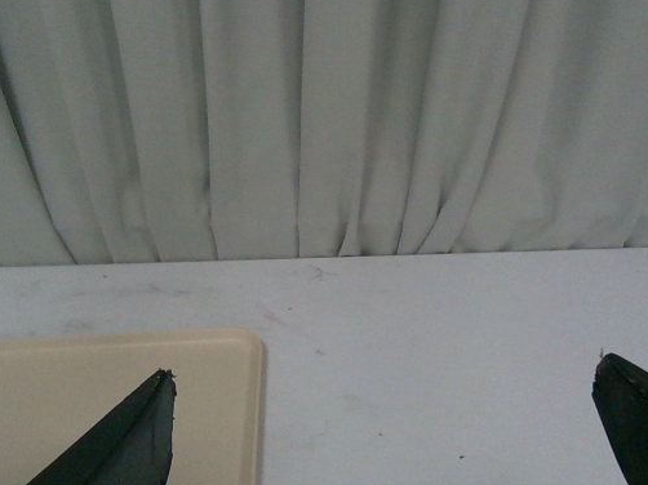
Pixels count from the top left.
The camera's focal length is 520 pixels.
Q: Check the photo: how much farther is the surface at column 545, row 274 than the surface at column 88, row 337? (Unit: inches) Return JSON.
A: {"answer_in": 4.6}
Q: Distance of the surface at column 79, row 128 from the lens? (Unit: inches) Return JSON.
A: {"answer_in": 20.4}
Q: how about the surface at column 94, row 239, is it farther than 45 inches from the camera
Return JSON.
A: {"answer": false}
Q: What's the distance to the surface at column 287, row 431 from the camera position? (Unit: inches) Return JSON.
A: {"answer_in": 16.4}
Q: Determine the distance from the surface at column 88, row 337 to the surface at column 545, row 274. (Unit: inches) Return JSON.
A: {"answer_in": 20.5}
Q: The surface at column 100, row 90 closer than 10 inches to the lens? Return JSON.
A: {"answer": false}
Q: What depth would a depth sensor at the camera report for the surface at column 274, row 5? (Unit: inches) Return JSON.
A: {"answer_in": 18.7}
